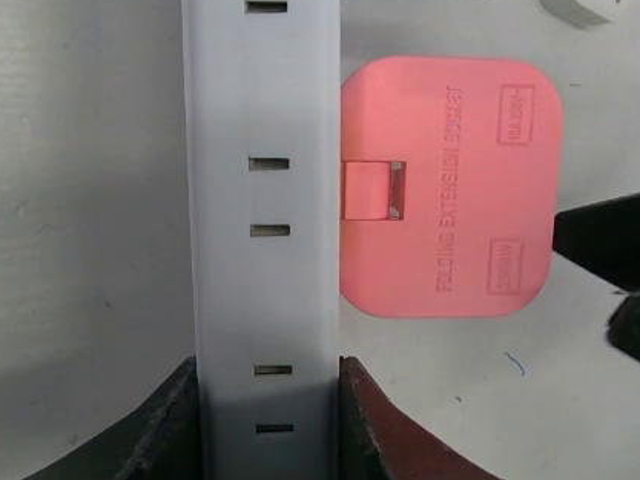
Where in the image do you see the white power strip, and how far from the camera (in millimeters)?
(264, 200), 117 millimeters

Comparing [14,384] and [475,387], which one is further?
[475,387]

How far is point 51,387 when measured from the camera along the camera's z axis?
0.534ft

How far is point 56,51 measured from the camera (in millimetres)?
155

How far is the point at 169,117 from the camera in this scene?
0.578 ft

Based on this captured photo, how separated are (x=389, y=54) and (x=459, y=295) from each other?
11.2 cm

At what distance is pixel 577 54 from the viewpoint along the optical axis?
305 mm

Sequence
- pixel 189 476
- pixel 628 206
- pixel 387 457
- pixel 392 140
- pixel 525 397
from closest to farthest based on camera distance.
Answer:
pixel 387 457 → pixel 189 476 → pixel 392 140 → pixel 628 206 → pixel 525 397

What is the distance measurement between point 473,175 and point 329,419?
0.226 feet

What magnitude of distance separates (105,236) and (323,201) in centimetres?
7.9

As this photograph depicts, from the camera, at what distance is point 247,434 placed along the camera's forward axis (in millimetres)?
122

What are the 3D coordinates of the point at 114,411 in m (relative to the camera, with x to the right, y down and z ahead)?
(-0.061, 0.051, 0.175)

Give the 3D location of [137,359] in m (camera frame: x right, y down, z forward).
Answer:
(-0.055, 0.036, 0.178)

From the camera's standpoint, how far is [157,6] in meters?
0.171

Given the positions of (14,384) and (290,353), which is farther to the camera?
(14,384)

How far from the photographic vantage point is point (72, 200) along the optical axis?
16.2 centimetres

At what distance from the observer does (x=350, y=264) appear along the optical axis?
0.149m

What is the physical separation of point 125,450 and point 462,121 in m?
0.106
